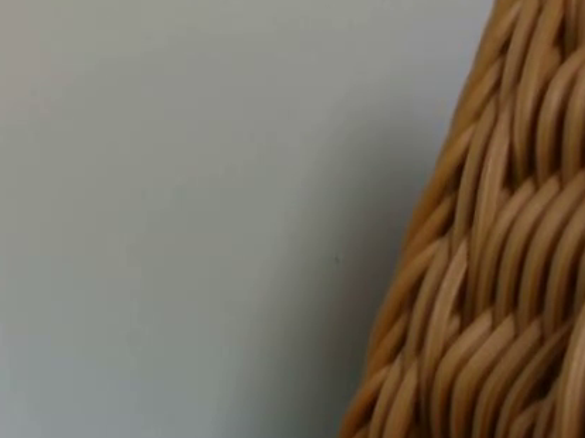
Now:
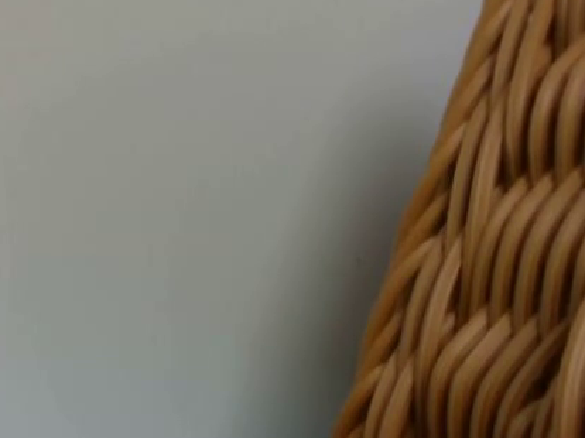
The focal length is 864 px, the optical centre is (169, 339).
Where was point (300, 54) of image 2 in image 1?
[284, 54]
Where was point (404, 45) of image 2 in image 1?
[388, 48]
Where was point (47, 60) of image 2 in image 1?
[28, 55]
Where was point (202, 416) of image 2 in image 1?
[181, 415]
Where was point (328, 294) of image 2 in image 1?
[309, 295]
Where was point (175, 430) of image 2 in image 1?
[154, 429]
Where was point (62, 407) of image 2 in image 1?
[40, 405]
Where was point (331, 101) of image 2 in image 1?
[314, 101]
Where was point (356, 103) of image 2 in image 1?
[339, 105]
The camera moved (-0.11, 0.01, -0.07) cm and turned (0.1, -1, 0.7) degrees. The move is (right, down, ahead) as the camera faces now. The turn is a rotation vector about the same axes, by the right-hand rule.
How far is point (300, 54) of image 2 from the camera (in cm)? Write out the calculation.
Same point in image 1: (284, 54)
Lens distortion: small
With the camera's turn undone = (284, 54) rotated by (-0.1, 1, -0.7) degrees = (296, 53)
Shift in x = 296 - 300 = -4 px, too small to triangulate
Depth by eye ≈ 22.8 cm
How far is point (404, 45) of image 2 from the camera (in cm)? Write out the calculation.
Same point in image 1: (388, 48)
Lens distortion: small
With the camera's turn undone = (388, 48) rotated by (-0.1, 1, -0.7) degrees = (400, 46)
Shift in x = 400 - 404 = -4 px, too small to triangulate
Depth by eye ≈ 25.4 cm
